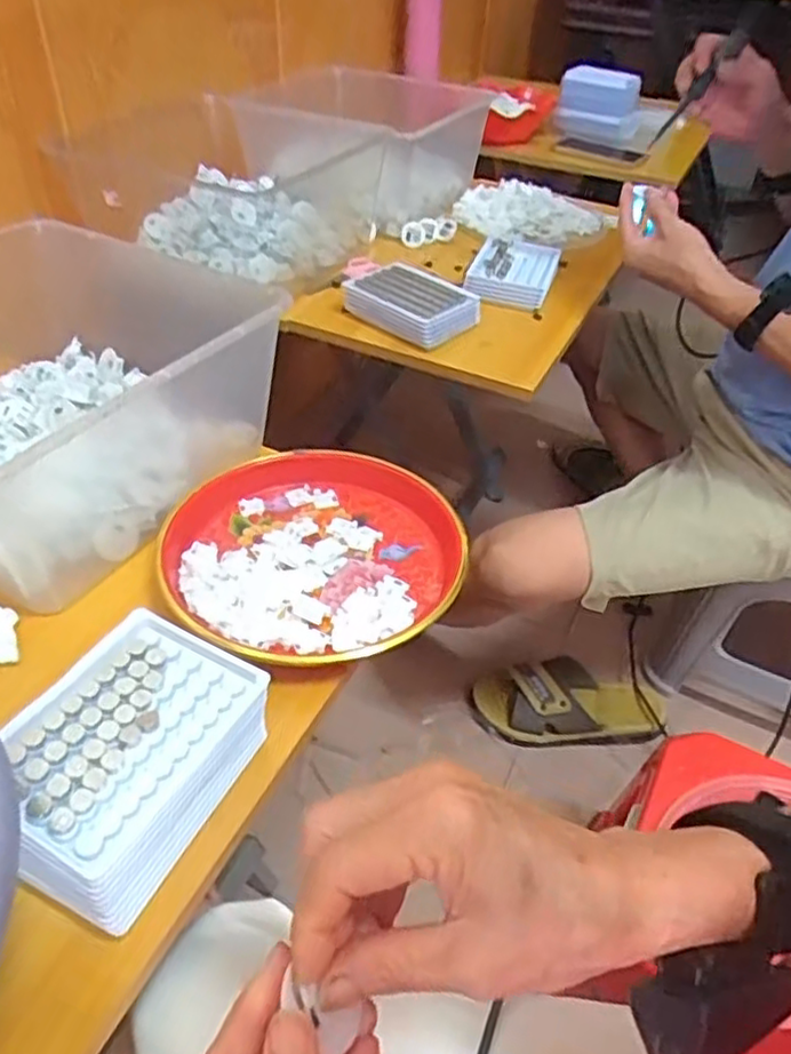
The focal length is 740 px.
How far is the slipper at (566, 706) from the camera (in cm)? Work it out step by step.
Opposite edges: (468, 706), (662, 698)
True size parallel to the image plane ≈ 27.1 cm
Apparent size = √((662 - 468)² + (706 - 698)²) = 194 px
Distance = focal length × true size / apparent size = 740 × 27.1 / 194 = 103.4 cm
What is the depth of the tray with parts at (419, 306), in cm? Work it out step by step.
Opposite edges: (350, 278), (463, 333)
True size parallel to the image plane ≈ 14.1 cm
Apparent size = √((463 - 350)² + (333 - 278)²) = 126 px
Distance = focal length × true size / apparent size = 740 × 14.1 / 126 = 82.8 cm
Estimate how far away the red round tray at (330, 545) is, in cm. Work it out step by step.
Opposite edges: (156, 558), (468, 558)
True size parallel to the image plane ≈ 23.6 cm
Apparent size = 468 - 156 = 312 px
Distance = focal length × true size / apparent size = 740 × 23.6 / 312 = 56.0 cm
